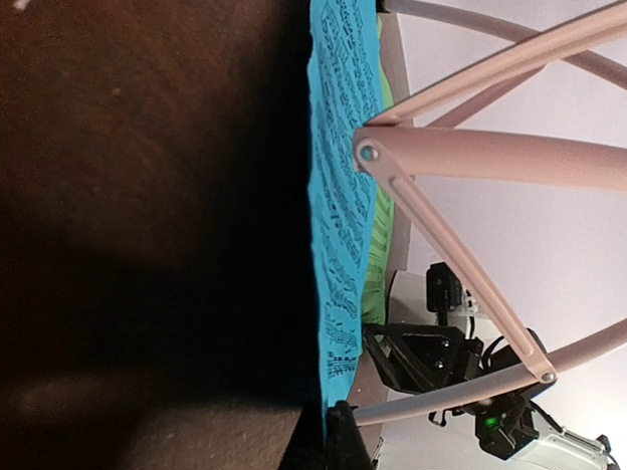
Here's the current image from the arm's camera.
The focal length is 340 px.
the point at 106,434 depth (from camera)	0.059 metres.
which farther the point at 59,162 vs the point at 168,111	The point at 168,111.
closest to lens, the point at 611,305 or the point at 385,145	The point at 385,145.
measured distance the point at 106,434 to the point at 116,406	0.008 metres.
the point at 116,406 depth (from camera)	0.063 metres.
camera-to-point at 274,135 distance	0.131 metres.
